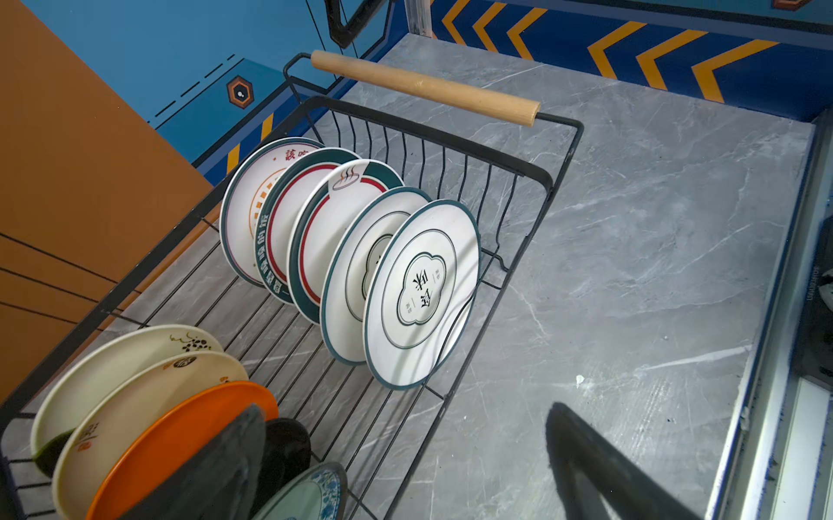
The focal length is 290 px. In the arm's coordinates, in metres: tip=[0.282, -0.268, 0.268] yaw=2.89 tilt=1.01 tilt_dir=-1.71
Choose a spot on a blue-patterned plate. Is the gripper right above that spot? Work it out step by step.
Blue-patterned plate: at (310, 499)
Going straight down, the gripper lands at: (445, 436)
Gap right in the image ≈ -0.112 m
Gap up in the image ≈ -0.042 m
Image right, in the arm's axes = (cos(yaw), sin(yaw)) = (cos(2.89), sin(2.89)) = (-0.969, 0.249)
Image up, in the arm's axes = (-sin(yaw), cos(yaw)) = (-0.249, -0.969)
Move = gap right × image right + gap up × image up = -0.112 × (-0.969, 0.249) + (-0.042) × (-0.249, -0.969) = (0.119, 0.013) m
Target = tip + move = (0.282, -0.268) + (0.119, 0.013) = (0.401, -0.255) m
Length of the move = √(0.119² + 0.013²) = 0.120 m
Lined up (within 0.02 m)? 0.120 ≥ 0.02, so no
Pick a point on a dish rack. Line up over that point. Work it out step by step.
Dish rack: at (371, 427)
Going straight down, the gripper lands at: (445, 436)
Gap right in the image ≈ -0.081 m
Gap up in the image ≈ 0.010 m
Image right, in the arm's axes = (cos(yaw), sin(yaw)) = (cos(2.89), sin(2.89)) = (-0.969, 0.249)
Image up, in the arm's axes = (-sin(yaw), cos(yaw)) = (-0.249, -0.969)
Move = gap right × image right + gap up × image up = -0.081 × (-0.969, 0.249) + 0.010 × (-0.249, -0.969) = (0.076, -0.030) m
Target = tip + move = (0.282, -0.268) + (0.076, -0.030) = (0.358, -0.298) m
Length of the move = √(0.076² + (-0.030)²) = 0.082 m
Already lined up (within 0.02 m)? 0.082 ≥ 0.02, so no
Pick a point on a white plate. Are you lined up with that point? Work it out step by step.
White plate: at (357, 257)
Going straight down, the gripper lands at: (445, 436)
Gap right in the image ≈ -0.065 m
Gap up in the image ≈ 0.135 m
Image right, in the arm's axes = (cos(yaw), sin(yaw)) = (cos(2.89), sin(2.89)) = (-0.969, 0.249)
Image up, in the arm's axes = (-sin(yaw), cos(yaw)) = (-0.249, -0.969)
Move = gap right × image right + gap up × image up = -0.065 × (-0.969, 0.249) + 0.135 × (-0.249, -0.969) = (0.029, -0.147) m
Target = tip + move = (0.282, -0.268) + (0.029, -0.147) = (0.311, -0.415) m
Length of the move = √(0.029² + (-0.147)²) = 0.150 m
Lined up (within 0.02 m)? 0.150 ≥ 0.02, so no
